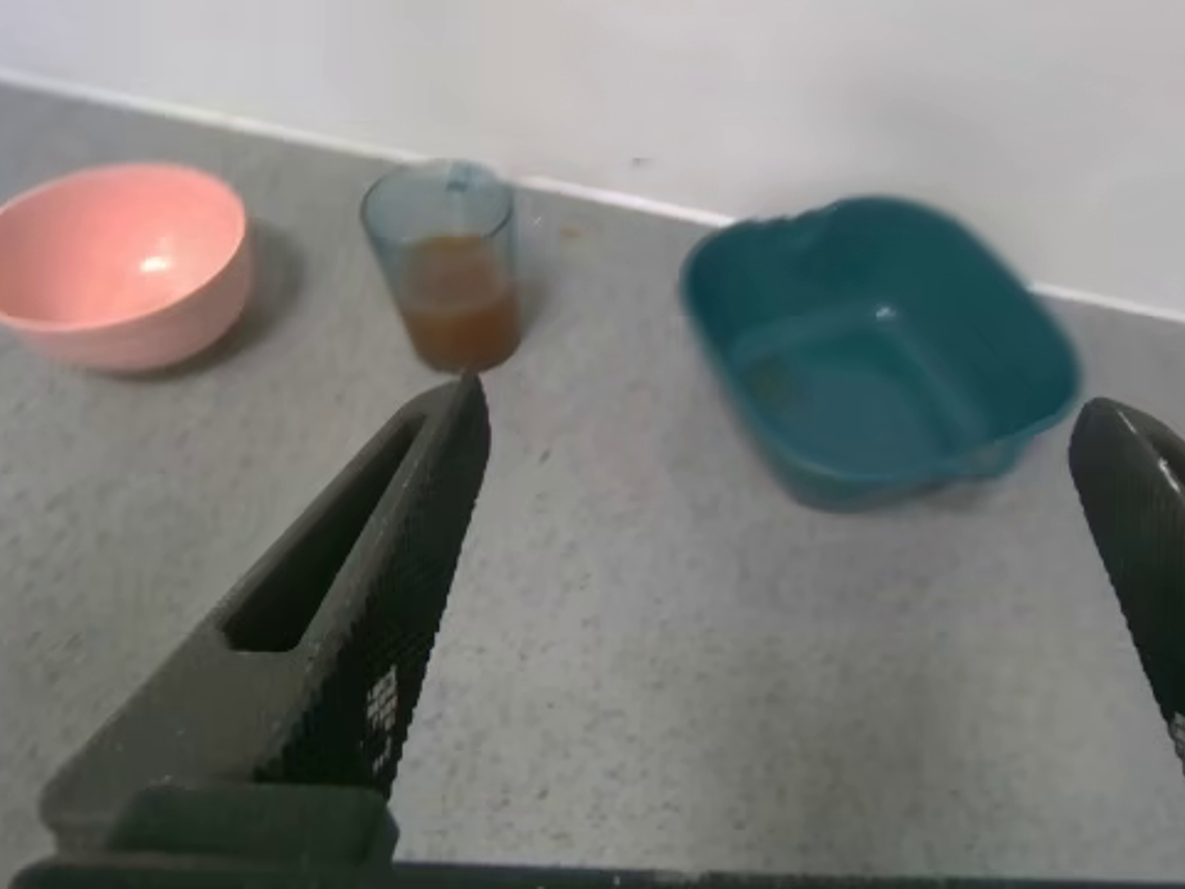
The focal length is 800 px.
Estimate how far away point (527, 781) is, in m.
0.375
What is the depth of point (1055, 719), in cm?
41.6
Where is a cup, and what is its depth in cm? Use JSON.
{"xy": [443, 260], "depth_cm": 43.9}
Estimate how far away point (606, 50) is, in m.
0.553
